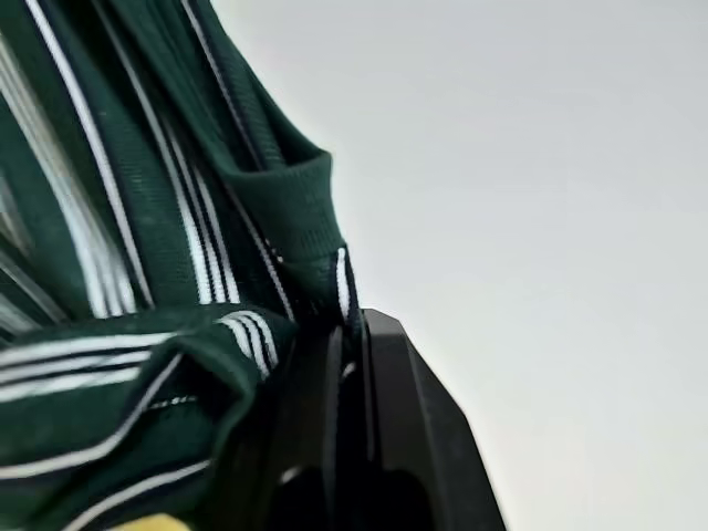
Q: Give the 3D distance separating the T-shirt @ (132, 222) and pixel (321, 301).
[A] 14 in
[B] 7 in
[C] 2 in
[D] 4 in
A: C
Q: How far is the T-shirt @ (132, 222) from where the picture was taken? Roughly is fine.
A: 3 in
Q: How far is pixel (368, 388) from me, looking through this camera? Roughly is fine.
A: 3 in
Q: For this image, determine the depth of pixel (159, 165).
[A] 5 in
[B] 9 in
[C] 3 in
A: C
Q: So how far away from us is pixel (64, 509) in this picture?
[A] 3 in
[B] 4 in
A: A
Q: Now find how far pixel (159, 165) is from pixel (48, 482).
[A] 11 in
[B] 7 in
[C] 4 in
[D] 3 in
A: D
Q: Need depth of pixel (251, 344) from the camera.
[A] 5 in
[B] 3 in
A: B
